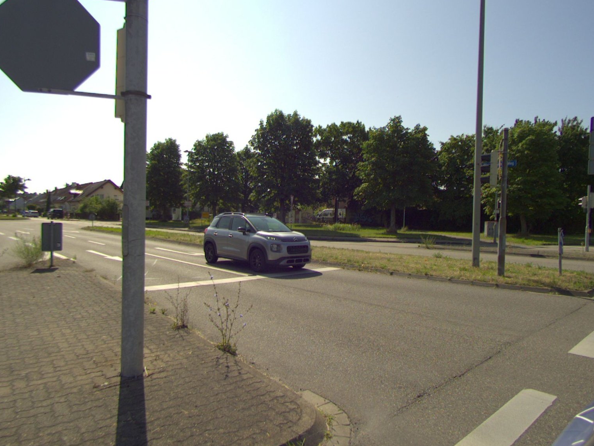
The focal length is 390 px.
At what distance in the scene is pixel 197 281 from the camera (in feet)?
29.4

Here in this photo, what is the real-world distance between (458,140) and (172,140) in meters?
37.0

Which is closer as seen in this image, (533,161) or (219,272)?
(219,272)

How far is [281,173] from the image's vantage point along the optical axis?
3909 cm

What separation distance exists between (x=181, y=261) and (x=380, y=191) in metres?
24.9

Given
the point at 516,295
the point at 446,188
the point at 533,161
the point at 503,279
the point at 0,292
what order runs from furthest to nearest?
1. the point at 446,188
2. the point at 533,161
3. the point at 503,279
4. the point at 516,295
5. the point at 0,292

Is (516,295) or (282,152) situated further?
(282,152)

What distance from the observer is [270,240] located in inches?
416

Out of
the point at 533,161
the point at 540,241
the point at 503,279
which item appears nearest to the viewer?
the point at 503,279

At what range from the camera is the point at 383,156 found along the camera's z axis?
34.4m

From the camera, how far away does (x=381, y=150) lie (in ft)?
110

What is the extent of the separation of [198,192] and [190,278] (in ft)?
121

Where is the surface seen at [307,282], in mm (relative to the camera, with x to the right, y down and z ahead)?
(237, 1328, 9001)

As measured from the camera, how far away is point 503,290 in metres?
8.67

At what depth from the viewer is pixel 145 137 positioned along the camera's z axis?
342 cm

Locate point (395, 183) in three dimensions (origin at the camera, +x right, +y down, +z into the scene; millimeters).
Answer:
(8219, -3186, 32982)

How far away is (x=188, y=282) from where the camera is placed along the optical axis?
29.3 feet

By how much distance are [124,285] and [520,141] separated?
35915 millimetres

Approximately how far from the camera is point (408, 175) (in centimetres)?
3395

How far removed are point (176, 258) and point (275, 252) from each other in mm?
4820

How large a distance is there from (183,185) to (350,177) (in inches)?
875

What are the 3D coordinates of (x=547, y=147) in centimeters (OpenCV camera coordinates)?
(2081, -602, 3362)

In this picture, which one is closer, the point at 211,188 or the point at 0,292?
the point at 0,292
